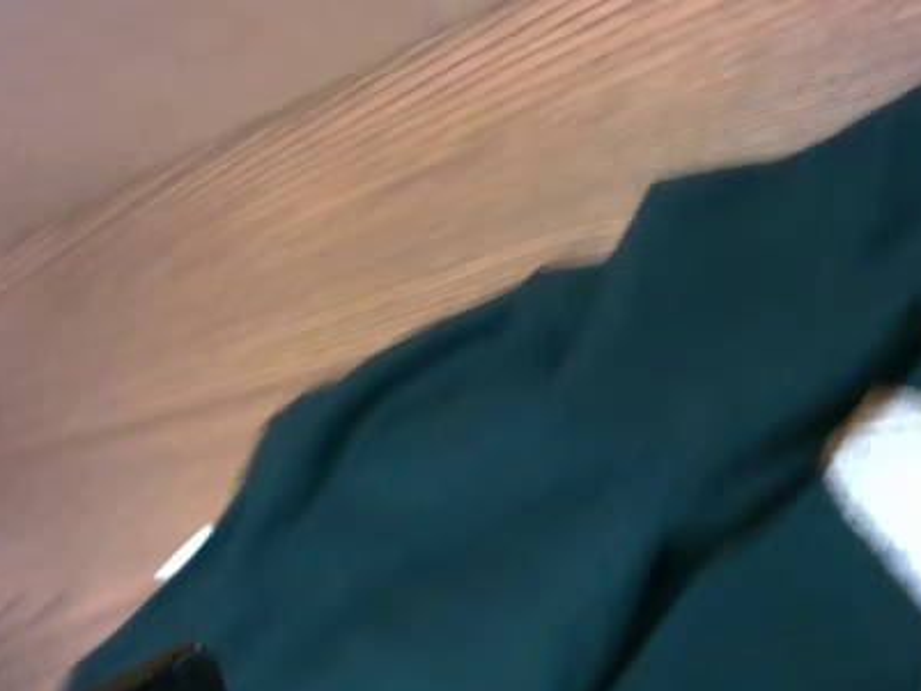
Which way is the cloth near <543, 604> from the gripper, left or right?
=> left
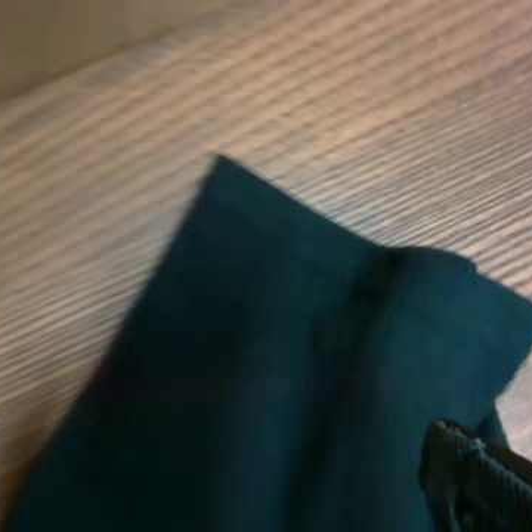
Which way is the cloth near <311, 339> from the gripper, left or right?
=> right
